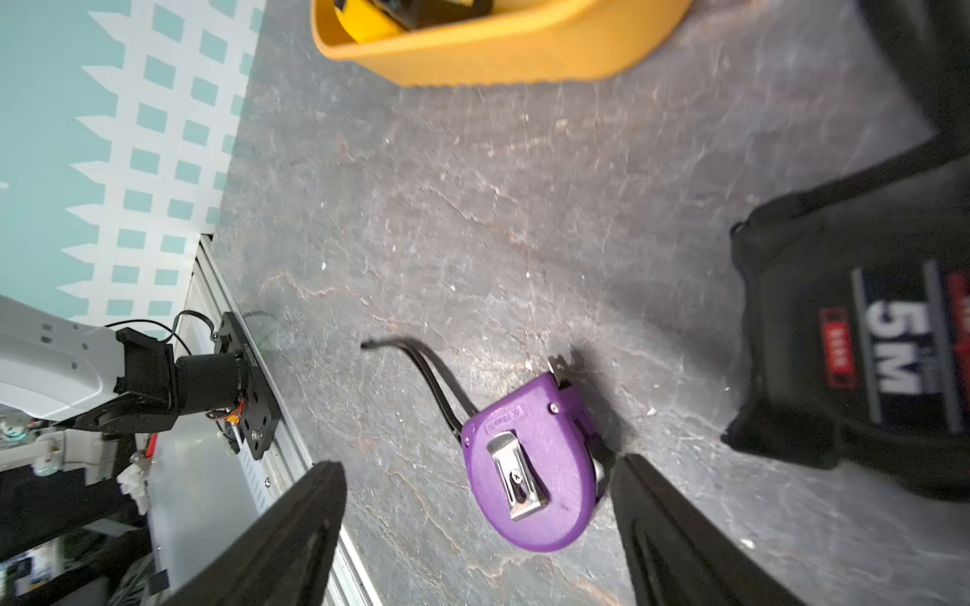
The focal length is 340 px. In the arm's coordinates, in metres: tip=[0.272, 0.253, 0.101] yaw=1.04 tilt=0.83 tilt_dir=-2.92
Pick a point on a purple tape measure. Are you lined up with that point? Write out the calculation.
Purple tape measure: pixel (530, 473)
Going straight down, the gripper lands at: (572, 431)
Offset right in the image ≈ -0.020 m
Offset up in the image ≈ -0.020 m
Image right, in the arm's axes = (cos(yaw), sin(yaw)) = (cos(1.04), sin(1.04)) = (0.506, 0.862)
Image up, in the arm's axes = (-sin(yaw), cos(yaw)) = (-0.862, 0.506)
Move = offset right × image right + offset up × image up = -0.020 × (0.506, 0.862) + (-0.020) × (-0.862, 0.506) = (0.007, -0.027) m
Target = tip + move = (0.272, 0.253) + (0.007, -0.027) = (0.279, 0.226) m
Distance to move = √(0.007² + (-0.027)²) = 0.028 m
Lined up (within 0.02 m)? 0.028 ≥ 0.02, so no
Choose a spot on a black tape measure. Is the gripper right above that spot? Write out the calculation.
Black tape measure: pixel (861, 358)
Going straight down, the gripper lands at: (572, 431)
Offset right in the image ≈ 0.086 m
Offset up in the image ≈ 0.034 m
Image right, in the arm's axes = (cos(yaw), sin(yaw)) = (cos(1.04), sin(1.04)) = (0.506, 0.862)
Image up, in the arm's axes = (-sin(yaw), cos(yaw)) = (-0.862, 0.506)
Move = offset right × image right + offset up × image up = 0.086 × (0.506, 0.862) + 0.034 × (-0.862, 0.506) = (0.014, 0.091) m
Target = tip + move = (0.272, 0.253) + (0.014, 0.091) = (0.286, 0.344) m
Distance to move = √(0.014² + 0.091²) = 0.092 m
Lined up (within 0.02 m)? 0.092 ≥ 0.02, so no
